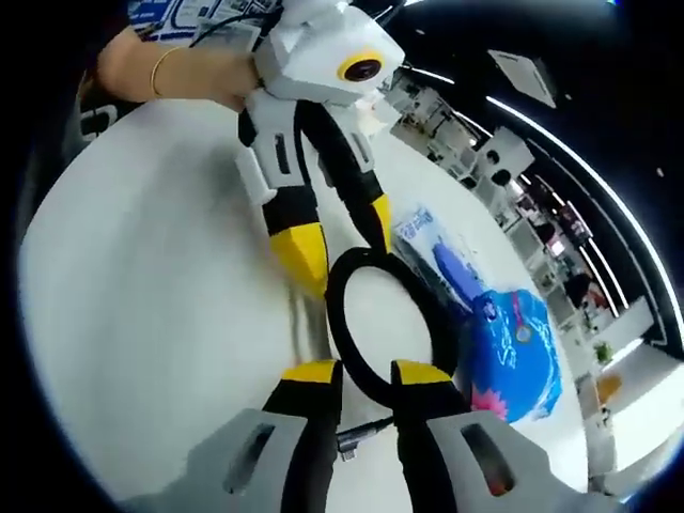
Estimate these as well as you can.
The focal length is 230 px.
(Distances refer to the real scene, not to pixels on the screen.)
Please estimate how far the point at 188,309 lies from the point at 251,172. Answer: Approximately 0.081 m.
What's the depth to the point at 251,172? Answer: Approximately 0.099 m.
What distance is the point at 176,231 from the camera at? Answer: Approximately 0.111 m.
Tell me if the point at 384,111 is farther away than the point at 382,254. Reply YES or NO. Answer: YES.
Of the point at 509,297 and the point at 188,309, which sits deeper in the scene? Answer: The point at 509,297.
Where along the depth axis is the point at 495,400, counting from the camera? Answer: Approximately 0.135 m.
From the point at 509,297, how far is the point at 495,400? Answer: Approximately 0.102 m.
